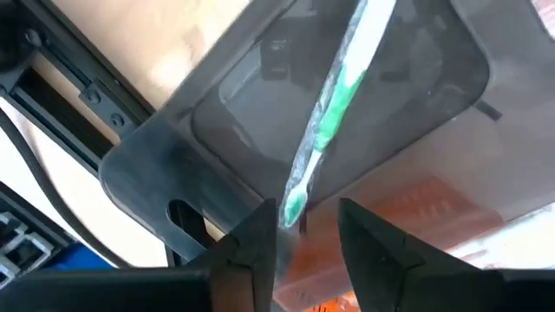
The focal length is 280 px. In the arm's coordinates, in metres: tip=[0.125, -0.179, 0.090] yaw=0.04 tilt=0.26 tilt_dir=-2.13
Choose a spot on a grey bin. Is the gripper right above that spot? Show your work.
Grey bin: at (261, 147)
Spot straight below the gripper: (316, 111)
Gap right in the image ≈ -0.038 m
Gap up in the image ≈ -0.029 m
Image right, in the arm's axes = (cos(yaw), sin(yaw)) = (cos(0.04), sin(0.04)) = (0.999, 0.040)
Image up, in the arm's axes = (-sin(yaw), cos(yaw)) = (-0.040, 0.999)
Move = gap right × image right + gap up × image up = -0.038 × (0.999, 0.040) + (-0.029) × (-0.040, 0.999) = (-0.037, -0.030) m
Goal = tip + move = (0.125, -0.179) + (-0.037, -0.030) = (0.088, -0.209) m
Distance to move = √((-0.037)² + (-0.030)²) = 0.048 m
Lined up (within 0.02 m)? 0.048 ≥ 0.02, so no
